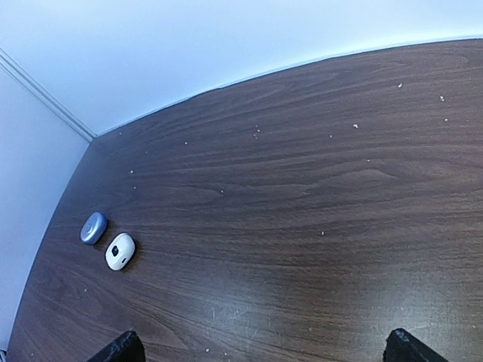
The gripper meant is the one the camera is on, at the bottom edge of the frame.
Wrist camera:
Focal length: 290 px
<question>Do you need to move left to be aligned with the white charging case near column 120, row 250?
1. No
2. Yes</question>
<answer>2</answer>
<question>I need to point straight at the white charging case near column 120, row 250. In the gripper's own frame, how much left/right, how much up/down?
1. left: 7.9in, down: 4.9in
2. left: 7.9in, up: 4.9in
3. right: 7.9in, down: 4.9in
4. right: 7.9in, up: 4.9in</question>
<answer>1</answer>
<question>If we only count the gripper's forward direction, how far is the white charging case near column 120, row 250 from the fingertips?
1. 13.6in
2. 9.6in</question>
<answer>2</answer>
